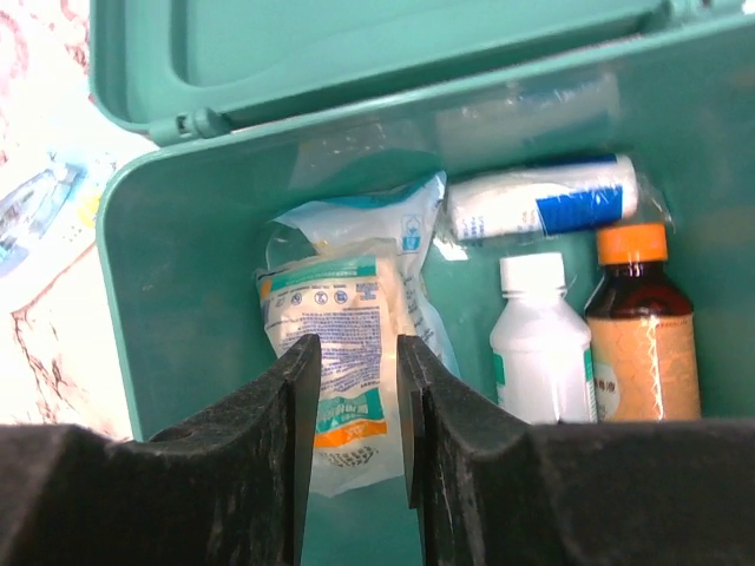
Before I do anything, I need to know how wide the orange cap is. (Unit: meters) Reply in plain English.
Width-wise, the orange cap comes in at 0.016 m.
How far away from the viewer does the white bottle located at column 538, row 339 sit, in meters? Reply in plain English.
The depth of the white bottle located at column 538, row 339 is 0.202 m.
